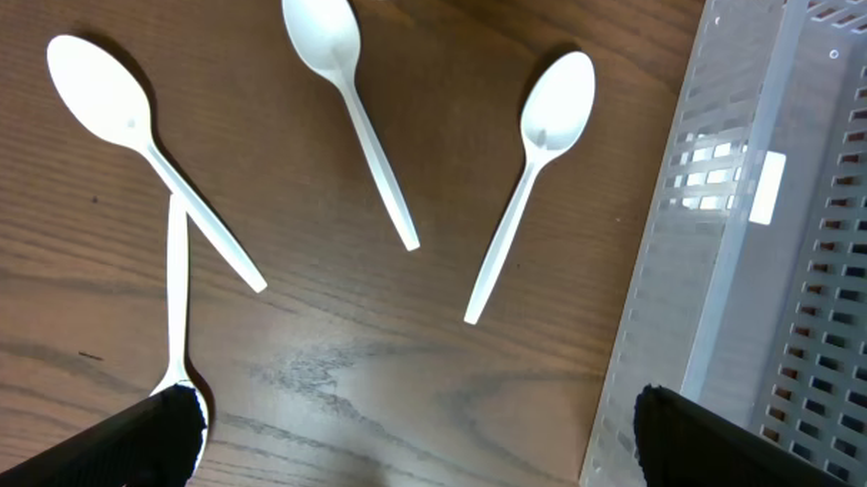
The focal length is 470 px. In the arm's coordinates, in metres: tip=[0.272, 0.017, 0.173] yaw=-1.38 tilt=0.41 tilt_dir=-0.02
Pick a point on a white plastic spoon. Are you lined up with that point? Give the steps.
White plastic spoon: at (100, 90)
Where the gripper would land: (384, 288)
Error right in the picture: about -0.155 m
Error up in the picture: about 0.109 m
Picture right, in the arm's axes = (cos(yaw), sin(yaw)) = (cos(-1.38), sin(-1.38)) = (0.190, -0.982)
Picture up, in the arm's axes = (-sin(yaw), cos(yaw)) = (0.982, 0.190)
Move = error right * picture right + error up * picture up = -0.155 * (0.190, -0.982) + 0.109 * (0.982, 0.190) = (0.078, 0.173) m
Target = tip + move = (0.272, 0.017) + (0.078, 0.173) = (0.350, 0.190) m
Distance to move = sqrt(0.078^2 + 0.173^2) = 0.190 m
Lined up (within 0.02 m)? 0.190 >= 0.02, so no
